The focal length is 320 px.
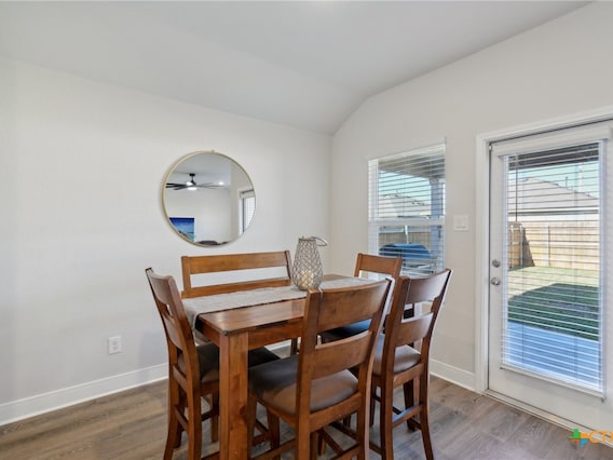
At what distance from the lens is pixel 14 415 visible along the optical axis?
210 cm

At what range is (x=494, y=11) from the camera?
1960 millimetres

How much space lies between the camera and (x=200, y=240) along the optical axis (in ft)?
9.33

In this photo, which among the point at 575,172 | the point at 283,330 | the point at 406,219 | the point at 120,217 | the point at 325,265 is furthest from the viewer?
the point at 325,265

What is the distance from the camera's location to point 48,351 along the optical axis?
7.33 feet

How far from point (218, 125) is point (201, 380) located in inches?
87.6

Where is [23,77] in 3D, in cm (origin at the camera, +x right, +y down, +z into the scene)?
(-184, -99, 214)

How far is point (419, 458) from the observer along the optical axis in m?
1.70

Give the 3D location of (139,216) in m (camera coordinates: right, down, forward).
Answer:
(-1.31, -0.11, 2.56)

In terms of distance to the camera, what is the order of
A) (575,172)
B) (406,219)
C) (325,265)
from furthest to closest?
(325,265) > (406,219) > (575,172)

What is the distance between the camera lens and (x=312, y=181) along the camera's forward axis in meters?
3.58

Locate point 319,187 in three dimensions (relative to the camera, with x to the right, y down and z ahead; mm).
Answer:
(160, -488, 3645)

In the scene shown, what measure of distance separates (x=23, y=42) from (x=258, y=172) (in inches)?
71.7

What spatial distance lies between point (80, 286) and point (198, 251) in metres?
0.86

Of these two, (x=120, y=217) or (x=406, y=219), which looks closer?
(x=120, y=217)

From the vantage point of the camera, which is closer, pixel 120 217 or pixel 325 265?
pixel 120 217

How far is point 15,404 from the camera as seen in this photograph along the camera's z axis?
2116 mm

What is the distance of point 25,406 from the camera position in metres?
2.14

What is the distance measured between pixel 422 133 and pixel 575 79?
1060 millimetres

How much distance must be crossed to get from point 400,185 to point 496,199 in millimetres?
872

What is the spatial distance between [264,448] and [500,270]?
1.97 meters

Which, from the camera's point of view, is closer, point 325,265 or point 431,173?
point 431,173

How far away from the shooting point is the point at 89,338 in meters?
2.37
